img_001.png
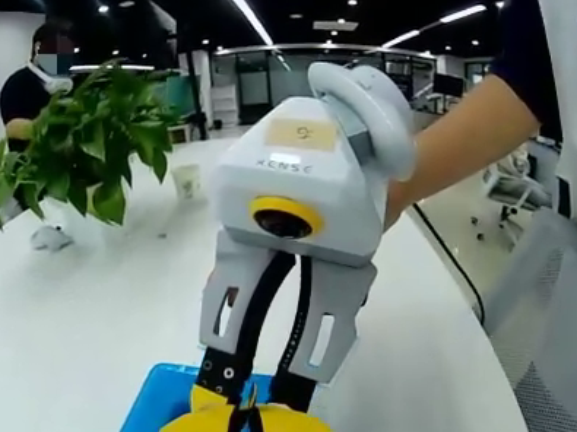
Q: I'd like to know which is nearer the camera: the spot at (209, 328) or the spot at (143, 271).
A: That would be the spot at (209, 328).
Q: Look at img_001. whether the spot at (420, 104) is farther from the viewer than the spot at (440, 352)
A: yep
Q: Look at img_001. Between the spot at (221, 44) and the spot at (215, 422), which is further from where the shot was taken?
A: The more distant is the spot at (221, 44).
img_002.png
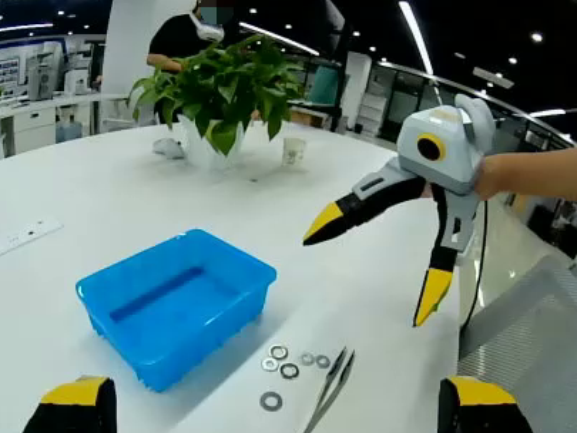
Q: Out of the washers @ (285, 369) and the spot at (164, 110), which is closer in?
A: The washers @ (285, 369) is in front.
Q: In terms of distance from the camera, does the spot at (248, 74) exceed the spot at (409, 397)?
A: yep
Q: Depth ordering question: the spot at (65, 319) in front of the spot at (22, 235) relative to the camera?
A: yep
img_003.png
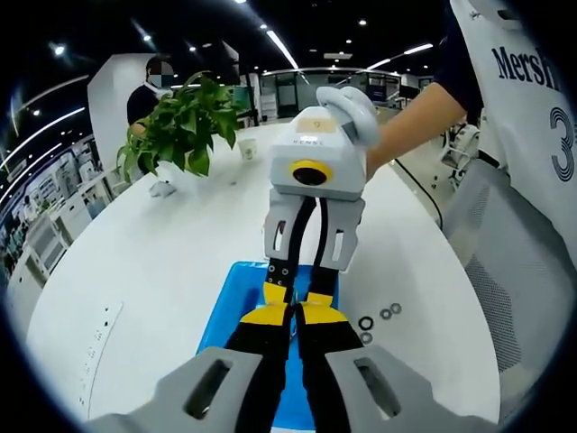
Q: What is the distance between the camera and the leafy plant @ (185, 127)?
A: Somewhere near 33.3cm.
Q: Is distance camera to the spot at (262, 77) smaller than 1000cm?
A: yep
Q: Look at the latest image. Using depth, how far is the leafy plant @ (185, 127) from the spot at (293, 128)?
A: It's about 34.8cm.
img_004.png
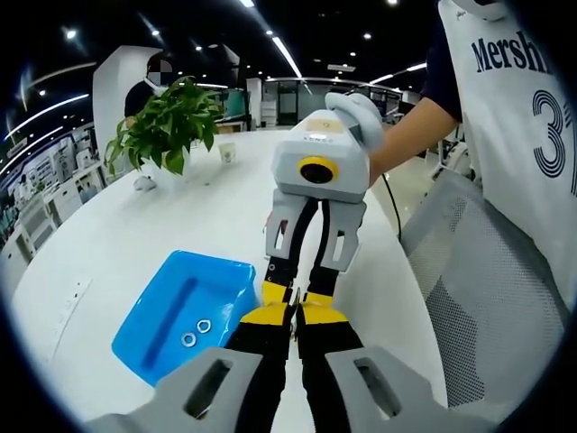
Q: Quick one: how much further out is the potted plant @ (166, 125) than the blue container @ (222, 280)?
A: Roughly 11.9cm.
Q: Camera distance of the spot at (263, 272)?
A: Around 26.6cm.
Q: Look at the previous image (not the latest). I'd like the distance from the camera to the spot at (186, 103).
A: 37.4cm or so.
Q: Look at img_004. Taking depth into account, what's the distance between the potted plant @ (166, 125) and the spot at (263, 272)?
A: I'd say 40.6cm.
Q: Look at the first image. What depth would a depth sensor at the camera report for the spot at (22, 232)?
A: Maybe 62.9cm.
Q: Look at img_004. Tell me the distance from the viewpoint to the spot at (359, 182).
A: 13.2cm, roughly.
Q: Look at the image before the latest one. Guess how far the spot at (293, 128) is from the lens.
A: Roughly 11.6cm from the viewpoint.
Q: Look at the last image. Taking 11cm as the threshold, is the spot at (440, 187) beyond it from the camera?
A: yep
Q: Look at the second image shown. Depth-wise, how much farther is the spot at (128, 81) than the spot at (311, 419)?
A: by 273.7cm
